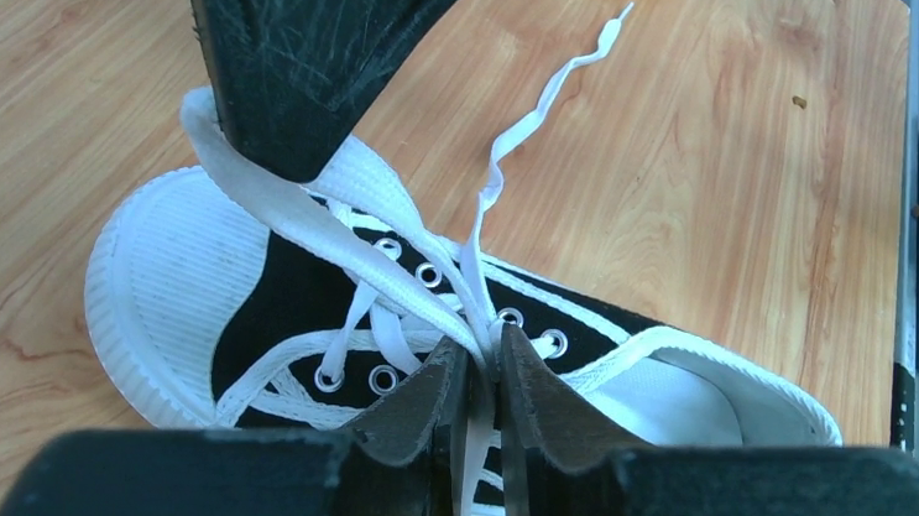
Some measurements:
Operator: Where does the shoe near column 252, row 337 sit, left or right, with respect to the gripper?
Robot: left
